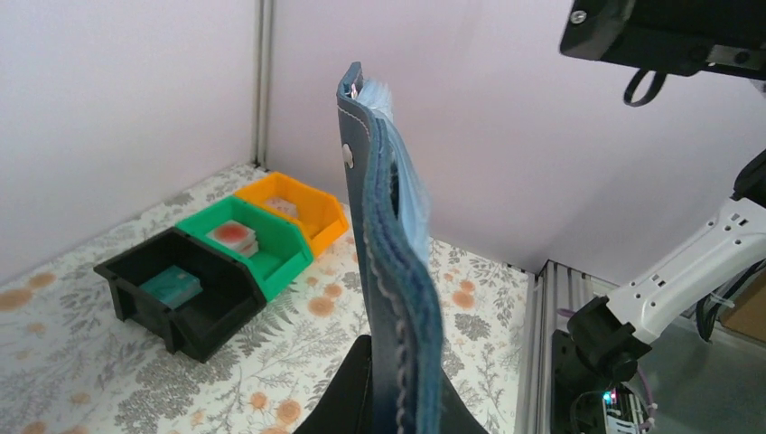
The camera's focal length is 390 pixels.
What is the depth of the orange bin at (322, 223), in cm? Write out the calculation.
Real span: about 18.5 cm
Edge pixels: (262, 178), (337, 237)
Apparent span = sqrt((337 - 262)^2 + (237 - 178)^2) = 95 px
Depth = focal length * real span / apparent span = 390 * 18.5 / 95 = 75.9 cm
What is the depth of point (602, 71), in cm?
65.0
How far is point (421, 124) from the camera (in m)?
0.802
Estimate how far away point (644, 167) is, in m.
0.693
